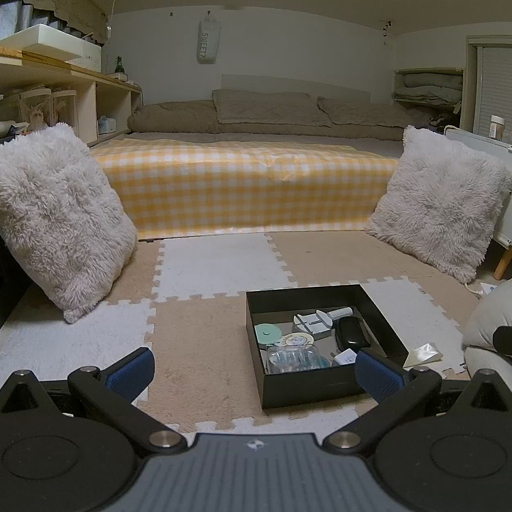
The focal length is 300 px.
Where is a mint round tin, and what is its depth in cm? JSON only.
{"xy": [269, 333], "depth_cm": 47.3}
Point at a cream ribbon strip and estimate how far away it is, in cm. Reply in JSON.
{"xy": [425, 354], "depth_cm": 43.0}
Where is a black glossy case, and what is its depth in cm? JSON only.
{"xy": [351, 333], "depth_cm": 45.0}
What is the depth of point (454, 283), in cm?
64.3
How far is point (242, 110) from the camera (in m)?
1.685
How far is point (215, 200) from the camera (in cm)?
77.1
